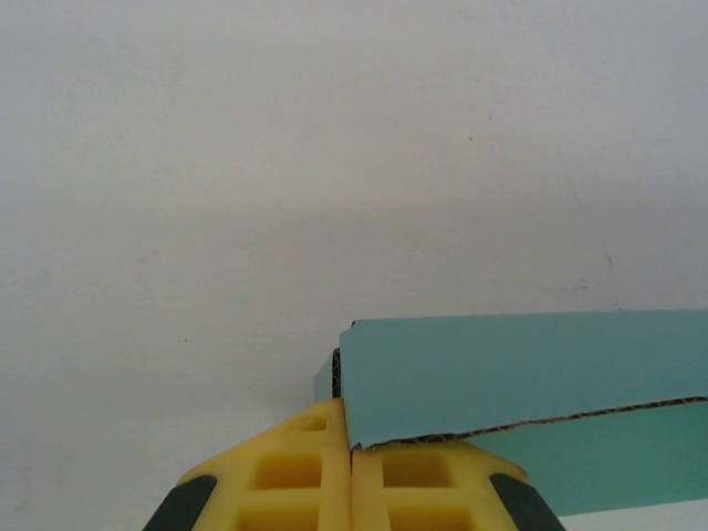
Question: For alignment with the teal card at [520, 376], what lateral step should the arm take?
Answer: 0.032 m to the right

